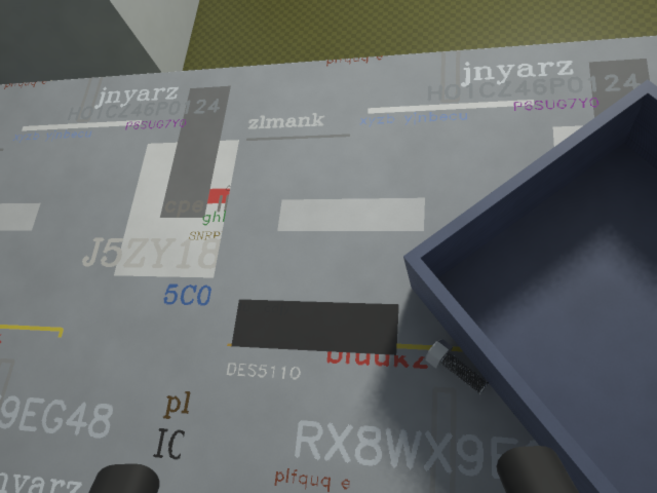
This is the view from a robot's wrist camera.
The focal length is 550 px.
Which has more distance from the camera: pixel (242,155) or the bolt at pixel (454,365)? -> I'd go with pixel (242,155).
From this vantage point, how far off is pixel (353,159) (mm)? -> Roughly 441 mm.
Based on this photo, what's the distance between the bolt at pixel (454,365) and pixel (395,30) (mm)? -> Just about 1443 mm.
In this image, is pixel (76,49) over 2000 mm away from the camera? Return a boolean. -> False
